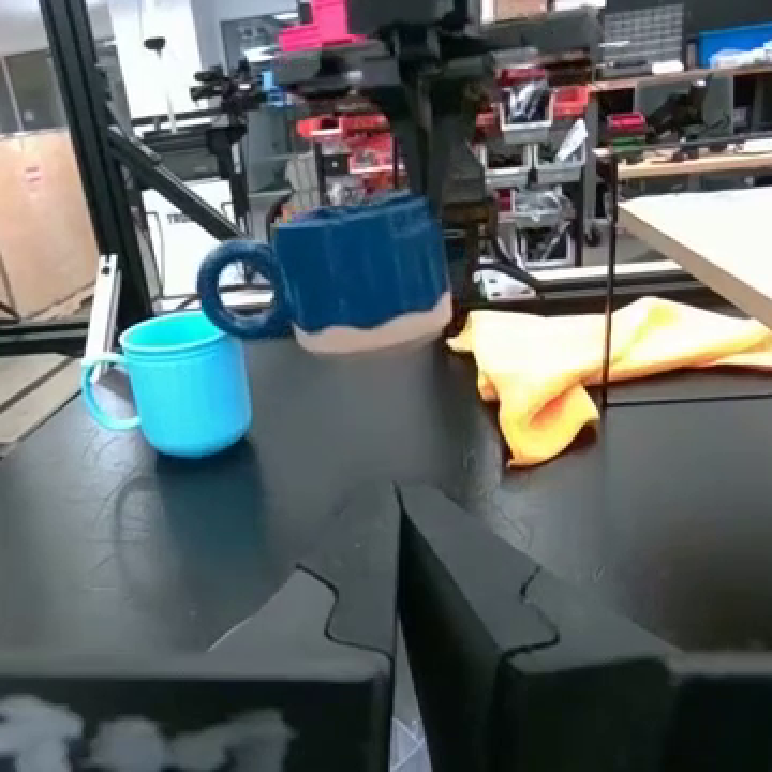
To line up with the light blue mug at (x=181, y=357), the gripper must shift left.
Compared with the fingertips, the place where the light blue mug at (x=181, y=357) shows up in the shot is higher.
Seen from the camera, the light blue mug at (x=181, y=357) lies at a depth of 47.6 centimetres.
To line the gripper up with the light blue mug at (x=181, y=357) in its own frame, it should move 11.0 centimetres to the left and 9.2 centimetres down.
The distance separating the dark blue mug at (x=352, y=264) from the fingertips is 31.0 centimetres.
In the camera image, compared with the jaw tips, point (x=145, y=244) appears higher.
